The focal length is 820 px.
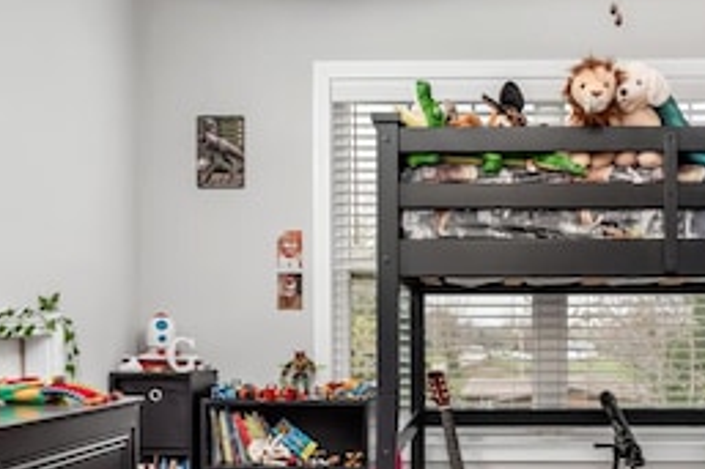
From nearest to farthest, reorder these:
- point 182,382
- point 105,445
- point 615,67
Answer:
point 105,445 < point 615,67 < point 182,382

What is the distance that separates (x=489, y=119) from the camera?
239 centimetres

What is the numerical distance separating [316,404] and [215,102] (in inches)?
54.6

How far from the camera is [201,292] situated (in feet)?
11.9

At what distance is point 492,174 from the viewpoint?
7.47 ft

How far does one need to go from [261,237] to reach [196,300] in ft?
1.28

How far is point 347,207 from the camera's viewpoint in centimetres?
363

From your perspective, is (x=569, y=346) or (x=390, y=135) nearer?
(x=390, y=135)

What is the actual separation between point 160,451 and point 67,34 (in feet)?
5.01

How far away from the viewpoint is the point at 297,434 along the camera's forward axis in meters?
3.17

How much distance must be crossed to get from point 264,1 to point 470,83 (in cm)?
93

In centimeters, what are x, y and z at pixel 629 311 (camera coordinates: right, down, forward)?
(118, 32, 335)

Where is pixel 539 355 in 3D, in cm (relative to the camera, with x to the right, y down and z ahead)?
(80, 51, 339)

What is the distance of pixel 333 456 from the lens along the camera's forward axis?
3.14 metres

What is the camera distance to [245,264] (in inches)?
142

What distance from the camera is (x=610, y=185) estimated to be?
2.17 metres

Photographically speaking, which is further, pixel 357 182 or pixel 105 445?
pixel 357 182

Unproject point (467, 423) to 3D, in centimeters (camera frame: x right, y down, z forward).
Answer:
(49, 80, 335)

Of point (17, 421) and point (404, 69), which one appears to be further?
point (404, 69)

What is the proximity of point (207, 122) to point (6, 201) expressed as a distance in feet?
3.60

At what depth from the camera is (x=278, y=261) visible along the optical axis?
11.8 feet

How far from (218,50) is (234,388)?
1427 mm

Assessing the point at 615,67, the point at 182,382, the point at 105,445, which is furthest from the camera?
the point at 182,382
